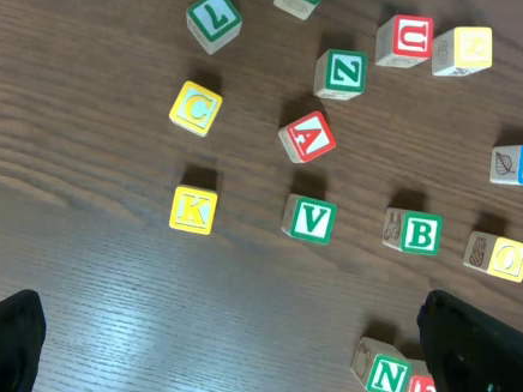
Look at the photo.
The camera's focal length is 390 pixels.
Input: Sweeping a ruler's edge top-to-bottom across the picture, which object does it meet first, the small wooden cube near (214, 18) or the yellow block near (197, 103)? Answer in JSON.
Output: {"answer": "the small wooden cube"}
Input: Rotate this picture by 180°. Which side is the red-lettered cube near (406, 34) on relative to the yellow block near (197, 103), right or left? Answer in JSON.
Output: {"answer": "left"}
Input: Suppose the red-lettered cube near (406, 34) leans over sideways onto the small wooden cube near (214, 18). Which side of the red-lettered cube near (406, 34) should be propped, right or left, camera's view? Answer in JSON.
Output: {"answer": "left"}
